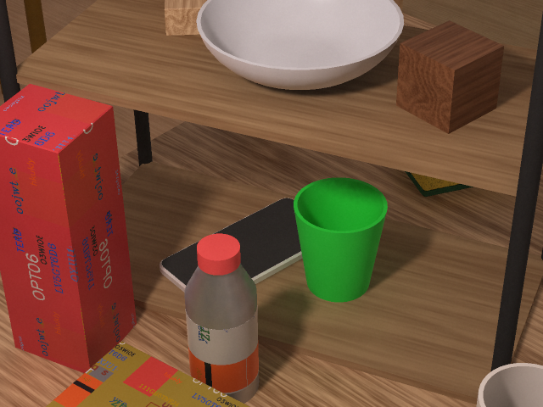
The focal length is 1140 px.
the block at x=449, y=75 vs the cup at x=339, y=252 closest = block
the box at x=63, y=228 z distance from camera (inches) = 31.2
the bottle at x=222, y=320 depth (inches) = 31.2
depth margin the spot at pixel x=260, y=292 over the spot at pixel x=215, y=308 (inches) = 5.9
